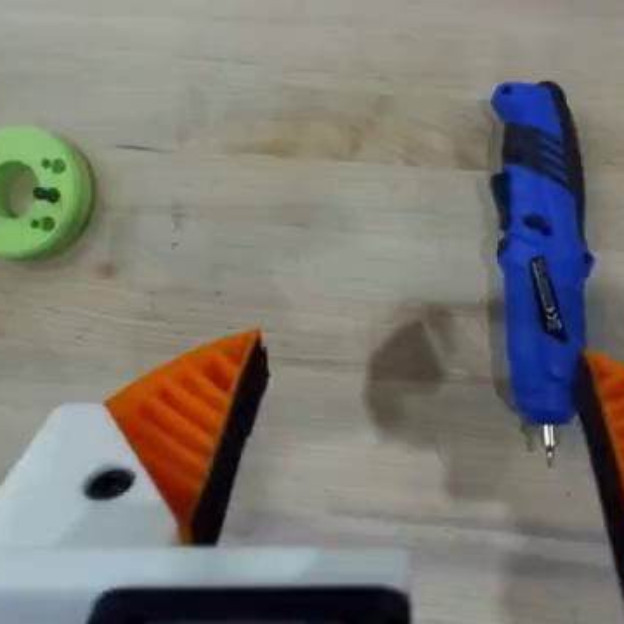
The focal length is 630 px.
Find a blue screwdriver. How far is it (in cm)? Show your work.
Position in the image: (545, 259)
Opposite edges: (528, 83), (561, 424)
Size in pixels = √((561 - 528)² + (424 - 83)²) = 343 px
Real size ≈ 20.1 cm
Distance = focal length · real size / size in pixels = 630 · 20.1 / 343 = 36.9 cm
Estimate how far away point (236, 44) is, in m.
0.428
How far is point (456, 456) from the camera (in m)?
0.399
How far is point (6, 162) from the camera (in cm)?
41.6
